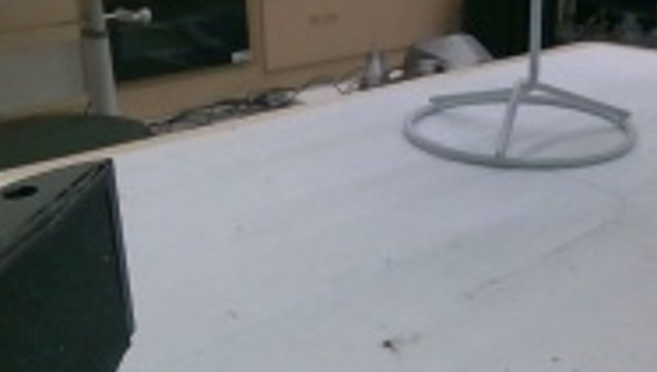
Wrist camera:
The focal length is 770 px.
Operator: How far off is point (x=483, y=349) from whoever took this picture?
Robot: 24.0 centimeters.
Operator: Point (x=303, y=212) or point (x=416, y=54), which one's closer?
Robot: Point (x=303, y=212).
Operator: Give the depth of point (x=391, y=271) relative to the camera.
Robot: 29.0 centimeters.
Operator: How much is the distance from point (x=391, y=271) to point (x=483, y=349)?
Robot: 5.9 centimeters.
Operator: Could you figure out which of point (x=163, y=93) and point (x=532, y=184) is farther away?
Robot: Point (x=163, y=93).
Operator: Tell me the distance from the viewpoint to point (x=581, y=68).
Robot: 60.2 centimeters.
